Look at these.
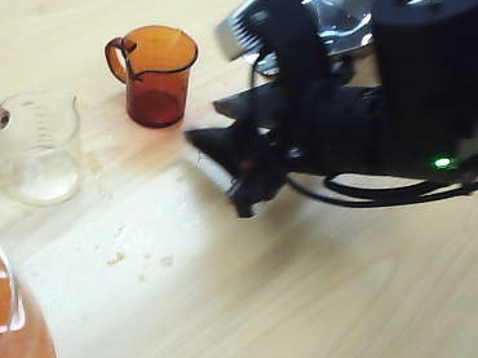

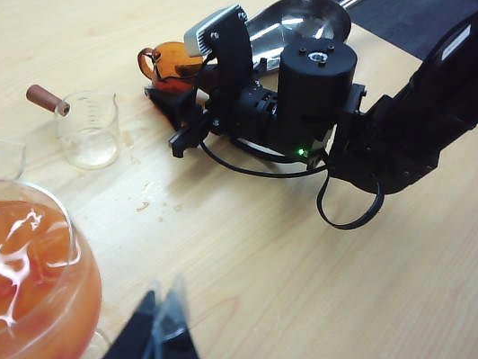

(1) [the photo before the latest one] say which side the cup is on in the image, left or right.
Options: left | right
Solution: left
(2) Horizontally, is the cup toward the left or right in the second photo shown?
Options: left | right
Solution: left
